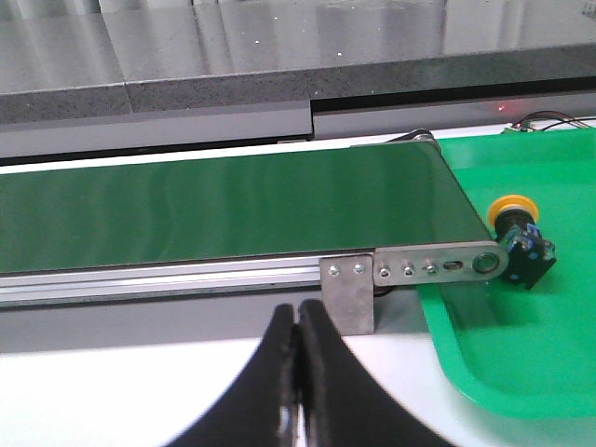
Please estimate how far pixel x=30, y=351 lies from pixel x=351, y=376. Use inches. Approximately 13.0 inches
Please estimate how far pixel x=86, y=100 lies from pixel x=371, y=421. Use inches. Approximately 22.8 inches
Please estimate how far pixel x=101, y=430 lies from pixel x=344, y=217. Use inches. Approximately 7.8 inches
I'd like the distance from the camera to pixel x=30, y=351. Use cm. Approximately 33.2 centimeters
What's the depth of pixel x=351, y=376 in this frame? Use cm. Approximately 7.9 centimeters
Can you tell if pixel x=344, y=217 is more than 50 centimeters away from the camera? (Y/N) N
